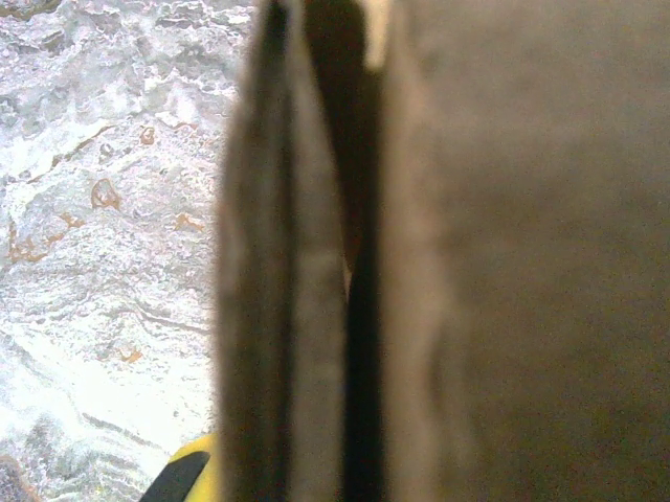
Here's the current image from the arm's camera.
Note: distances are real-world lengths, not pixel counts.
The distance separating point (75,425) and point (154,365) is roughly four centimetres.
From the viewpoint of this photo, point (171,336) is eighteen centimetres away.
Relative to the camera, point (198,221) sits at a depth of nineteen centimetres.
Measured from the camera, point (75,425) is eighteen centimetres away.
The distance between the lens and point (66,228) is nineteen centimetres.
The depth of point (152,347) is eighteen centimetres.
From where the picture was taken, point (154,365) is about eighteen centimetres away.
